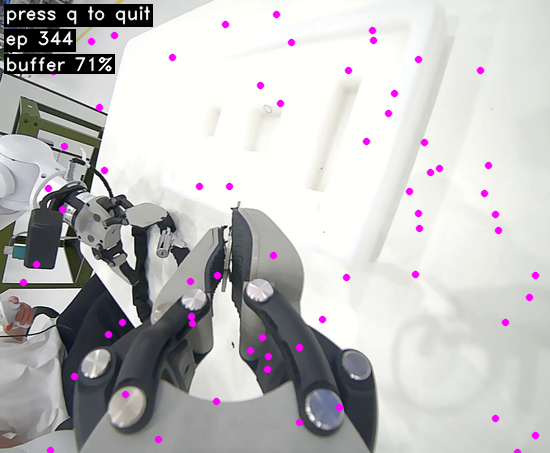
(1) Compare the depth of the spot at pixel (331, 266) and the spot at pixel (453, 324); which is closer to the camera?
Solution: It's the spot at pixel (453, 324).
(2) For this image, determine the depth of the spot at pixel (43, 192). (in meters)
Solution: Depth: 0.315 m.
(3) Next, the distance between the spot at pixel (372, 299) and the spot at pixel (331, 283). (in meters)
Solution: 0.039 m
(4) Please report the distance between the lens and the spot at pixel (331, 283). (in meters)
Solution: Looks like 0.258 m.
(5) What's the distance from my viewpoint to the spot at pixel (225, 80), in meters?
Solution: Approximately 0.330 m.
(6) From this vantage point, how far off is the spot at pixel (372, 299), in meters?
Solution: 0.236 m or so.
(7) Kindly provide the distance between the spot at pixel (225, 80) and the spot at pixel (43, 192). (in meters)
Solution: 0.295 m
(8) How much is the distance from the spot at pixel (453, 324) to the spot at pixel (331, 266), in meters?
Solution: They're about 0.103 m apart.
